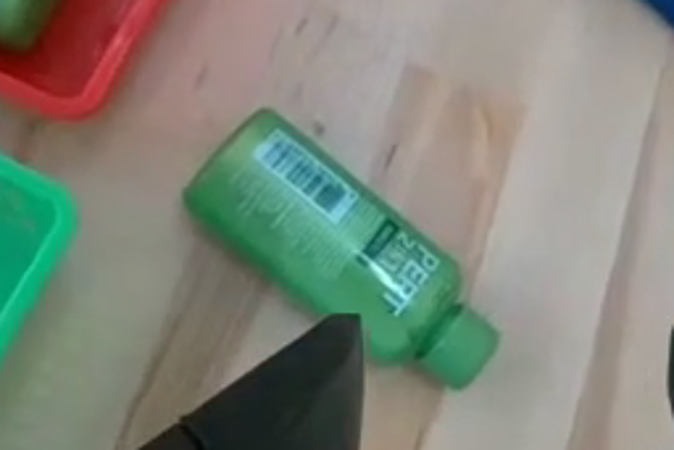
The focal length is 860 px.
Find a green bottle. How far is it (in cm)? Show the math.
Position in the image: (280, 201)
Edge pixels: (219, 154), (486, 363)
Apparent span = sqrt((486 - 219)^2 + (363 - 154)^2) = 339 px
Actual span: about 9.6 cm
Distance = focal length * actual span / apparent span = 860 * 9.6 / 339 = 24.4 cm
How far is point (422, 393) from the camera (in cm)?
25.4
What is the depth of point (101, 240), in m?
0.239
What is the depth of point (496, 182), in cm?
27.5
